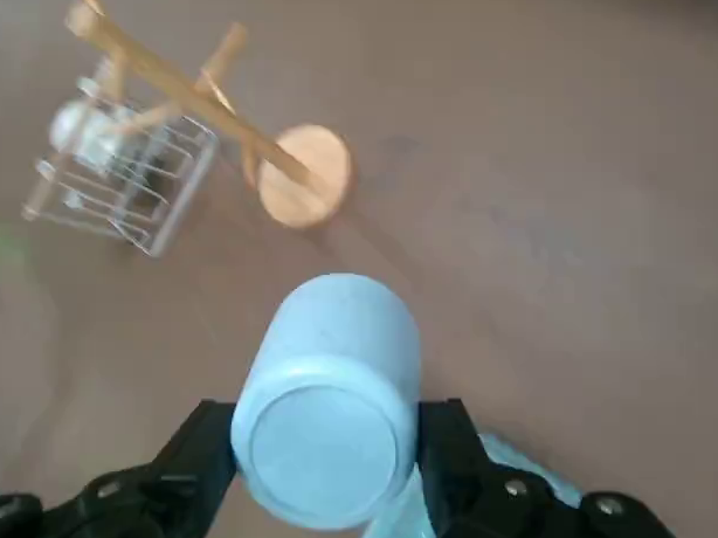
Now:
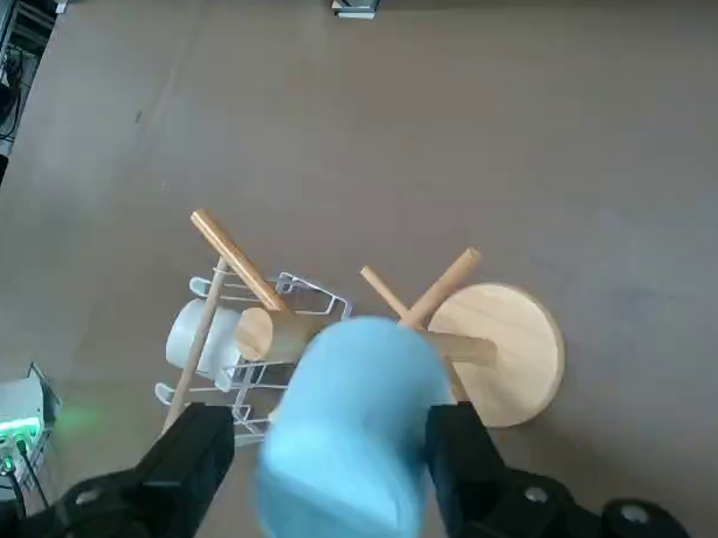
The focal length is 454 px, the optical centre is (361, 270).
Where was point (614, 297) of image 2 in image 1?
[392, 142]
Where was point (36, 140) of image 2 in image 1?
out of view
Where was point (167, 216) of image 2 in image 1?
[84, 56]
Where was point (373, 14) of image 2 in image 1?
out of view
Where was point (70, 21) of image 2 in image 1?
out of view
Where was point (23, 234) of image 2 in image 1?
out of view
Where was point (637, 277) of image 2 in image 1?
[409, 130]
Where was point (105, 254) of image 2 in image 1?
[19, 85]
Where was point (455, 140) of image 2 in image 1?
[321, 20]
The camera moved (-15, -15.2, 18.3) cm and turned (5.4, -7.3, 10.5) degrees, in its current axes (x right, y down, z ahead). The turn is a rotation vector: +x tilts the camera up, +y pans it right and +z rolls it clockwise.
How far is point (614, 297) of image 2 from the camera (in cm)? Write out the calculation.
Same point in image 1: (392, 142)
Lens distortion: small
With the camera's turn undone = (392, 142) rotated by (-5.4, 7.3, -10.5) degrees = (429, 177)
Disparity in x = 429 - 614 = -185 px
Pixels from centre = 429 - 361 = 68 px
Depth = (focal length × move right - pixels from centre × move ahead) / disparity = (454 × (-15) - 68 × 18.3) / (-185) = (-6810 - 1244.4) / (-185) = -8054.4 / (-185) = 43.5 cm
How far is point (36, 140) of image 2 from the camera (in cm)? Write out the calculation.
Same point in image 1: out of view, so can't triangulate
Estimated depth ≈ 131.1 cm
